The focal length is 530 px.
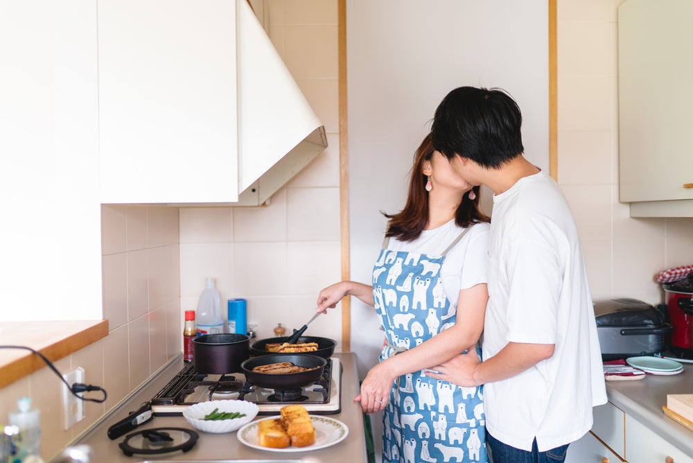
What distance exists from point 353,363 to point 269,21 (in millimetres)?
1259

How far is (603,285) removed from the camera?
203cm

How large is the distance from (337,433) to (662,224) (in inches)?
62.6

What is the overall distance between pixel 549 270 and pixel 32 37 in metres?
1.25

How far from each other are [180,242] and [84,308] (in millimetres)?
766

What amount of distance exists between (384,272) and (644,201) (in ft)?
3.36

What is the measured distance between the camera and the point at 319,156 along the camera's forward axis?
77.7 inches

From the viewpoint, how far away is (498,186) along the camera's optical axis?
1.30 meters

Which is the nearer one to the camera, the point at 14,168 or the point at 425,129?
the point at 14,168

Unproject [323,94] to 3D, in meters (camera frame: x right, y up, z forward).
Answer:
(-0.09, 0.51, 1.97)

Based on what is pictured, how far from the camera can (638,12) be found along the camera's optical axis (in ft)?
6.17

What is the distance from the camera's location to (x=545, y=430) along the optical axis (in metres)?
1.23

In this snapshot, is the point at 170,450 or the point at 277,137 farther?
the point at 277,137

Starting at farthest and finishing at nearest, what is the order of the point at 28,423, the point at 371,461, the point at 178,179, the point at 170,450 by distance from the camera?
1. the point at 371,461
2. the point at 178,179
3. the point at 170,450
4. the point at 28,423

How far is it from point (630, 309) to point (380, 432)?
98cm

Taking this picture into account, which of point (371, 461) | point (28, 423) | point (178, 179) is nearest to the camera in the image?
point (28, 423)

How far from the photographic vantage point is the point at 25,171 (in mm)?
1183

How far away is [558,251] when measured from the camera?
3.84 feet

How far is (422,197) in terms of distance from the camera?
160 centimetres

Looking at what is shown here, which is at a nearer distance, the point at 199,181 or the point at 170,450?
the point at 170,450

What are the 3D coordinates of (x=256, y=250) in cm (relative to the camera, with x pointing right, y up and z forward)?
(-34, -7, 199)

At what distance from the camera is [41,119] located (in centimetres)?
120

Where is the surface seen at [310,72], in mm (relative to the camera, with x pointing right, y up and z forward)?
(-132, 588, 1970)
